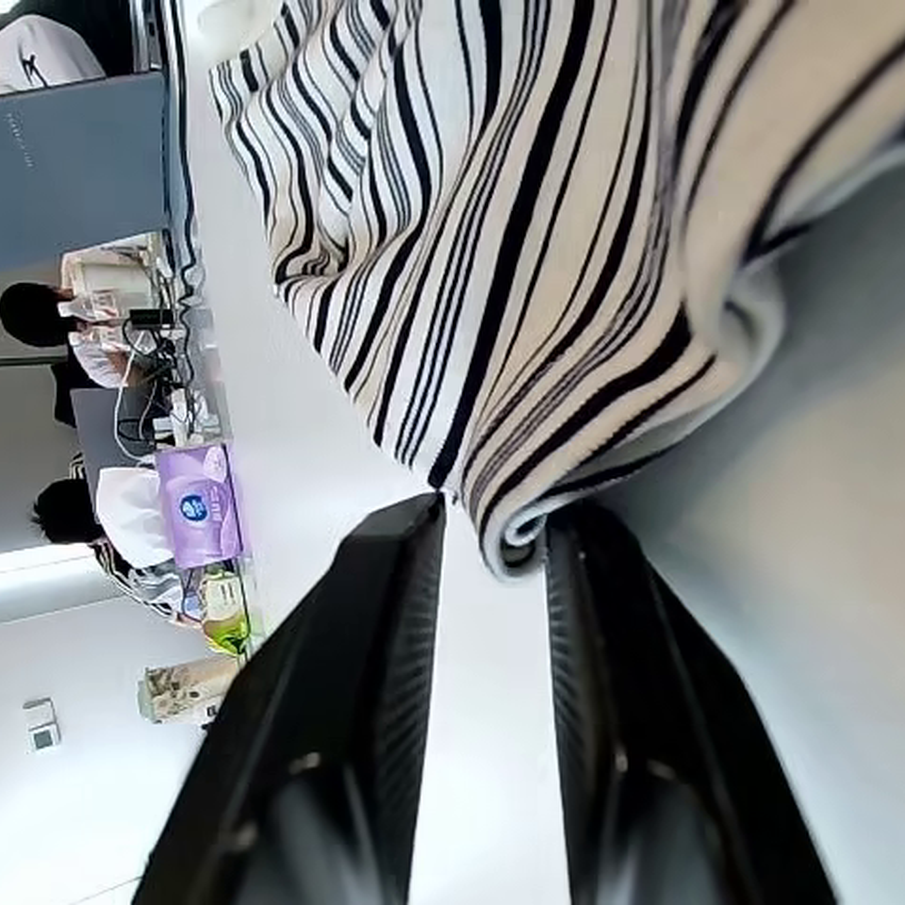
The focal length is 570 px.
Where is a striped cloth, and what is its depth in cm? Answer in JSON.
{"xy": [534, 202], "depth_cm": 9.0}
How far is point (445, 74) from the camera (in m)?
0.109
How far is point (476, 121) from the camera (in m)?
0.105
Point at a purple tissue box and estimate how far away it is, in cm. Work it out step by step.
Location: (195, 476)
Edge pixels: (189, 448), (208, 563)
Apparent size = √((208 − 189)² + (563 − 448)²) = 117 px
Real size ≈ 13.7 cm
Distance from the camera = focal length × real size ÷ apparent size = 570 × 13.7 ÷ 117 = 66.7 cm
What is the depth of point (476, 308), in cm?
10.4
